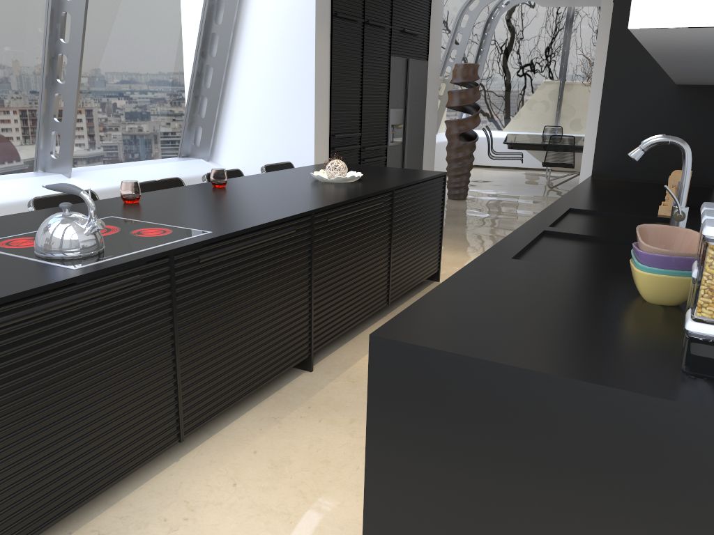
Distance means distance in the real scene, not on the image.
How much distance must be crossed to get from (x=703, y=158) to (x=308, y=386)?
3212 mm

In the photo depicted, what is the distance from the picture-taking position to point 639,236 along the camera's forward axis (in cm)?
172

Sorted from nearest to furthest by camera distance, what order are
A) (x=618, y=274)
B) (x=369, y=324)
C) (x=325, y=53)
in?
(x=618, y=274) → (x=369, y=324) → (x=325, y=53)

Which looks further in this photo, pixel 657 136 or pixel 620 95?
pixel 620 95

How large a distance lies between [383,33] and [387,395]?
18.6 ft

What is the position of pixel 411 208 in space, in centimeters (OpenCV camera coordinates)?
(36, -39, 412)

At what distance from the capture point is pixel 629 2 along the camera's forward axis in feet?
14.0

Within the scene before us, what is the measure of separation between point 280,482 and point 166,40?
446cm

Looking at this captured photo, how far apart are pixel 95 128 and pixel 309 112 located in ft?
5.98

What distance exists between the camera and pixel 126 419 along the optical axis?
83.3 inches

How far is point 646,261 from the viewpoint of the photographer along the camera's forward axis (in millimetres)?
1677

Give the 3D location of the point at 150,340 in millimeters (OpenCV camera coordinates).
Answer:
(-722, 257, 2159)

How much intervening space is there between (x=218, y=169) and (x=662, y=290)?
2.62 metres

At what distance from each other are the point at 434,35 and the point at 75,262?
6.51m

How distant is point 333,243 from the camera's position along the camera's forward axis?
10.6 feet

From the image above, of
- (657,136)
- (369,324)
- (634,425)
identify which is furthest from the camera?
(369,324)

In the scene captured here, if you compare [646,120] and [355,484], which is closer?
[355,484]

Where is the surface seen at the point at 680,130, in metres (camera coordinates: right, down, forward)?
(2.25, -0.96, 4.31)

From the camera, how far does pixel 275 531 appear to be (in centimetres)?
204

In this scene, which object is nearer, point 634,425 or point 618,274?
point 634,425

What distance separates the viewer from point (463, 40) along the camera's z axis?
1073 centimetres

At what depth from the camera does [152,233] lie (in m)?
2.39

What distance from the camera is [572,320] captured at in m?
1.58
